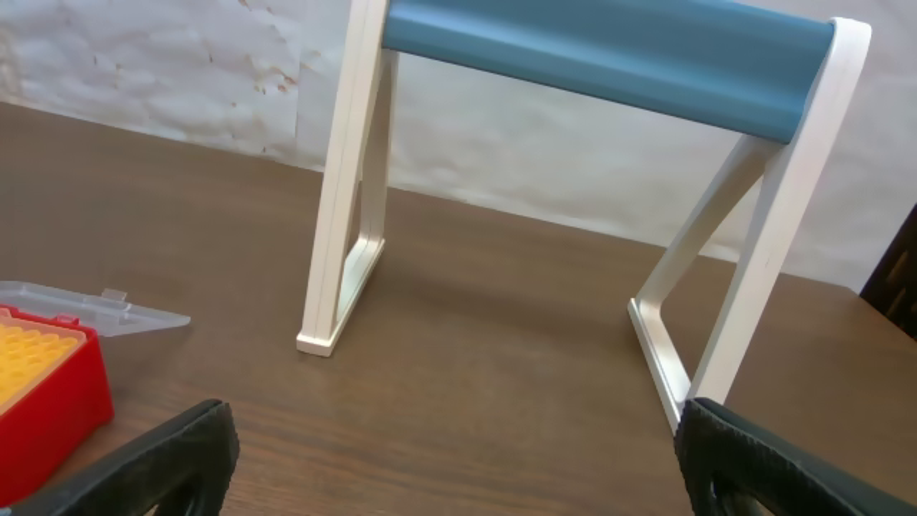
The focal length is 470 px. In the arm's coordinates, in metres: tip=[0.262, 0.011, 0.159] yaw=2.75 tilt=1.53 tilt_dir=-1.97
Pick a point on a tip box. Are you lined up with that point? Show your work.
Tip box: pixel (42, 380)
Going straight down, the gripper lands: below the image
Offset right in the image ≈ -0.169 m
Offset up in the image ≈ 0.079 m
Image right, in the arm's axes = (cos(yaw), sin(yaw)) = (cos(2.75), sin(2.75)) = (-0.924, 0.382)
Image up, in the arm's axes = (-sin(yaw), cos(yaw)) = (-0.382, -0.924)
Move = offset right × image right + offset up × image up = -0.169 × (-0.924, 0.382) + 0.079 × (-0.382, -0.924) = (0.126, -0.138) m
Target = tip + move = (0.262, 0.011) + (0.126, -0.138) = (0.388, -0.127) m
Length of the move = √(0.126² + (-0.138)²) = 0.187 m
Lined up (within 0.02 m)? 0.187 ≥ 0.02, so no
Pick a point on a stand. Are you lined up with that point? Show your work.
Stand: pixel (602, 58)
Going straight down, the gripper lands: below the image
Offset right in the image ≈ 0.072 m
Offset up in the image ≈ 0.233 m
Image right, in the arm's axes = (cos(yaw), sin(yaw)) = (cos(2.75), sin(2.75)) = (-0.924, 0.382)
Image up, in the arm's axes = (-sin(yaw), cos(yaw)) = (-0.382, -0.924)
Move = offset right × image right + offset up × image up = 0.072 × (-0.924, 0.382) + 0.233 × (-0.382, -0.924) = (-0.156, -0.188) m
Target = tip + move = (0.262, 0.011) + (-0.156, -0.188) = (0.106, -0.177) m
Length of the move = √((-0.156)² + (-0.188)²) = 0.244 m
Lined up (within 0.02 m)? 0.244 ≥ 0.02, so no
